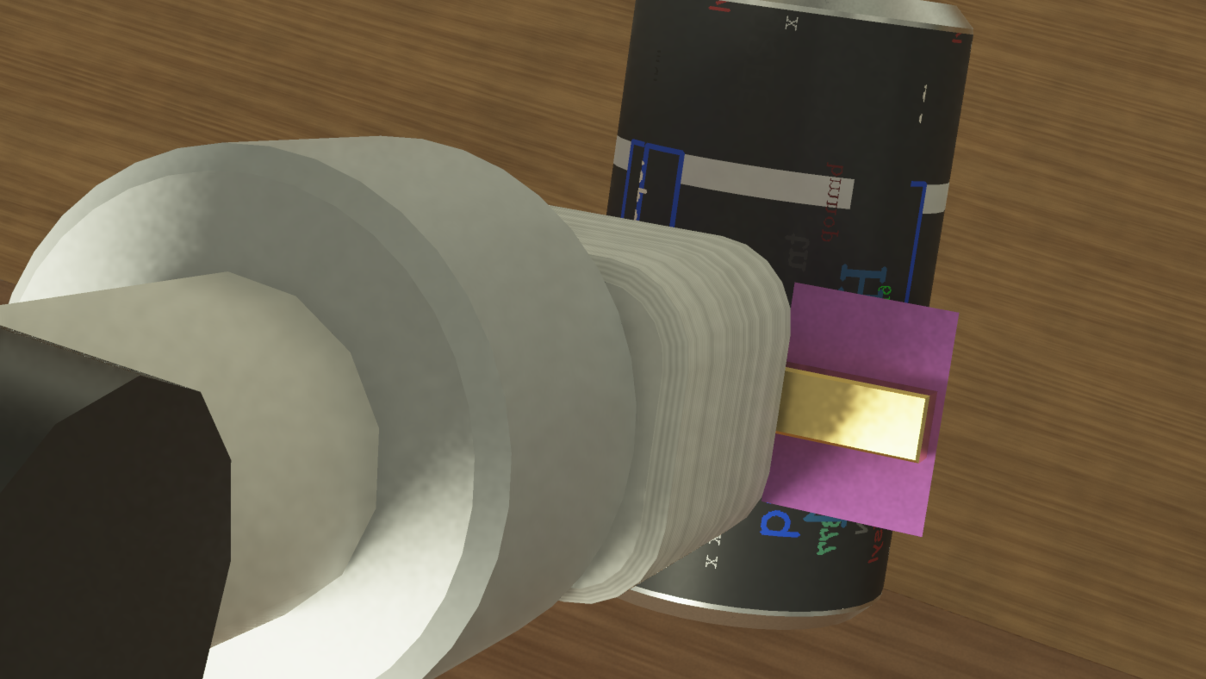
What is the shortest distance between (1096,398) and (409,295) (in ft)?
5.226

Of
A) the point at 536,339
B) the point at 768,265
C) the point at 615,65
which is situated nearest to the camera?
the point at 536,339

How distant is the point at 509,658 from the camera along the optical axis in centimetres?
60.9

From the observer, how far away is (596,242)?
29.0cm

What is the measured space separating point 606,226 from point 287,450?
3.96 inches

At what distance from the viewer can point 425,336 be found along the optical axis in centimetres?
23.4

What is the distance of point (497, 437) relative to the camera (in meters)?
0.234

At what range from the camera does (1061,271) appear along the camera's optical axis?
73.79 inches

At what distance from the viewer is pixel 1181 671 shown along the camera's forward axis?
62.15 inches

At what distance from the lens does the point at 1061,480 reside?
1706mm

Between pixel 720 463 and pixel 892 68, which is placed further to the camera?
pixel 892 68

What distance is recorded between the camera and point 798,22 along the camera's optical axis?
39.3cm

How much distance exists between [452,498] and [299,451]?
0.021m

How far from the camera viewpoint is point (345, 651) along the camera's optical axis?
0.242 m

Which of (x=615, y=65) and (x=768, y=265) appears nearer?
(x=768, y=265)

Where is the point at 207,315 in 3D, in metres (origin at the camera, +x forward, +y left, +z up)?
(0.222, 0.040, 0.002)

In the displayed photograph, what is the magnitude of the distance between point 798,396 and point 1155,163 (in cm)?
173.4

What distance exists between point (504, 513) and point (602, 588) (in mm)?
46

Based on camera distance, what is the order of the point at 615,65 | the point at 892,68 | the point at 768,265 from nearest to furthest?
the point at 768,265, the point at 892,68, the point at 615,65

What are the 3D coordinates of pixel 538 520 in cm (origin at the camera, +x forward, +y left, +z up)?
(24.6, 0.7, -2.0)

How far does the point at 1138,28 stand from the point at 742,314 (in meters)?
1.916

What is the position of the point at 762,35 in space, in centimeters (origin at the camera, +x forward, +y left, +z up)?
(39.5, -2.9, 5.5)

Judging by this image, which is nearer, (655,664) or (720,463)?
(720,463)
